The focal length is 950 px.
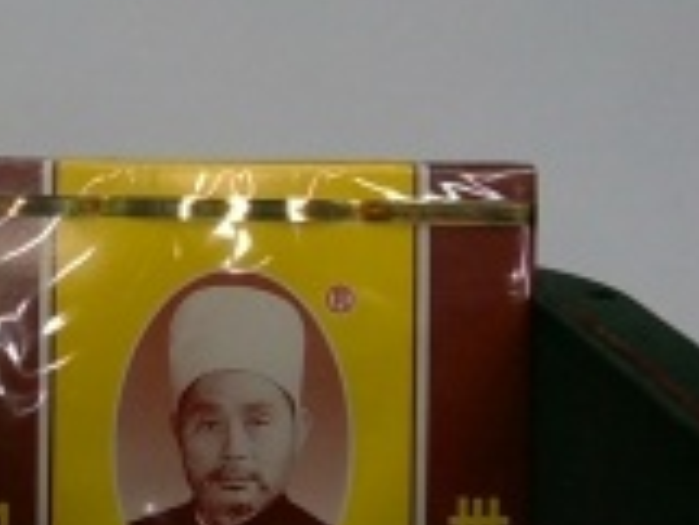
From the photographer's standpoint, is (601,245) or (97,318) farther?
(601,245)

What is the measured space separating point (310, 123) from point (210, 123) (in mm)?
25

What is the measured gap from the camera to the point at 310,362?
0.276 ft

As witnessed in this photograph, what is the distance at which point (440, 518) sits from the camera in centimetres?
8.6

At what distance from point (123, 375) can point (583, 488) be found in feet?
0.129

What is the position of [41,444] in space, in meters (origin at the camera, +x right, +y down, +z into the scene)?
(-0.027, 0.016, 0.079)

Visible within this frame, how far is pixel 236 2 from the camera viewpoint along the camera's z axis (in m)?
0.268

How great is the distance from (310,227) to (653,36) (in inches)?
8.83

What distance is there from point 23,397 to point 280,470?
0.023 metres

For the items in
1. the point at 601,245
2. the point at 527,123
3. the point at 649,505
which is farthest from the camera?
the point at 527,123

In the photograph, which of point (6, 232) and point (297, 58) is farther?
point (297, 58)

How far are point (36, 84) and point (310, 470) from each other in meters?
0.184

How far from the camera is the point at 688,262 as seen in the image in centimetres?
23.8

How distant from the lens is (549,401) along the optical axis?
87 mm

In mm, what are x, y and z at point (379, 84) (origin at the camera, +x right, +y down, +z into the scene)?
(6, -47, 257)

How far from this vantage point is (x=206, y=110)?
24.1 cm

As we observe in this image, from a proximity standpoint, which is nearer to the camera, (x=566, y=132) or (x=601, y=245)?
(x=601, y=245)

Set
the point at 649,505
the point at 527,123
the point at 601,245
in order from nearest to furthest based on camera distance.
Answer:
the point at 649,505, the point at 601,245, the point at 527,123

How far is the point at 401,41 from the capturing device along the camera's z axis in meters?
0.269

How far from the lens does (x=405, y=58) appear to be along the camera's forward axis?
0.867 ft

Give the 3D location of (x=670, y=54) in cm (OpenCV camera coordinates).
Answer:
(8.4, -5.6, 28.1)

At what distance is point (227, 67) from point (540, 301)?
179mm

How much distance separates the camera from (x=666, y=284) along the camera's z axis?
0.765ft
